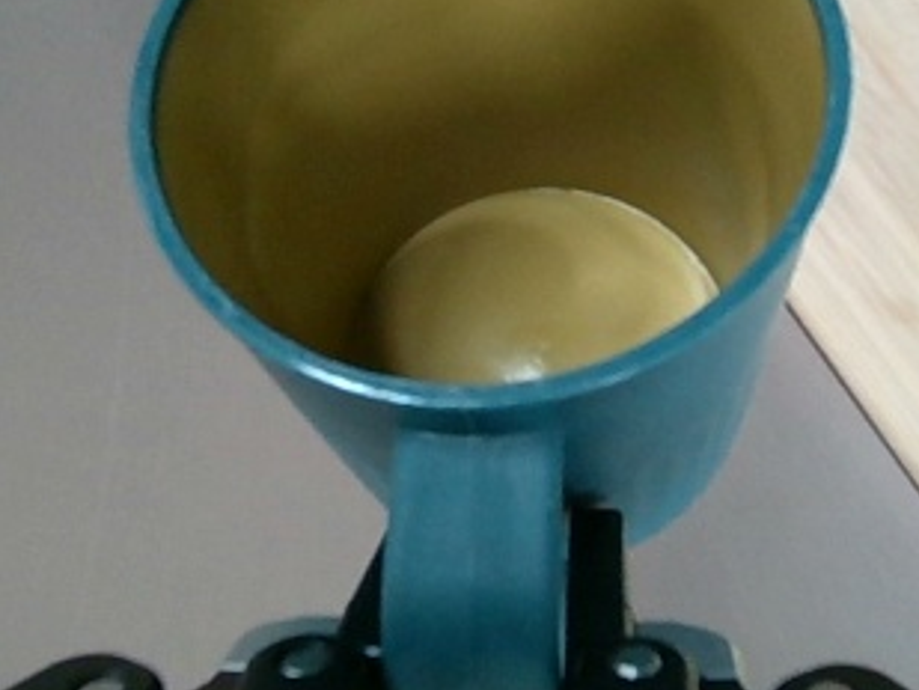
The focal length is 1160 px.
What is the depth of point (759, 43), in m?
0.16
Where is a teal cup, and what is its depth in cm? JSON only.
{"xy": [489, 120], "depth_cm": 20.6}
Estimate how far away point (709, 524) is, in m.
0.39
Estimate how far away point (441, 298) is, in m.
0.22
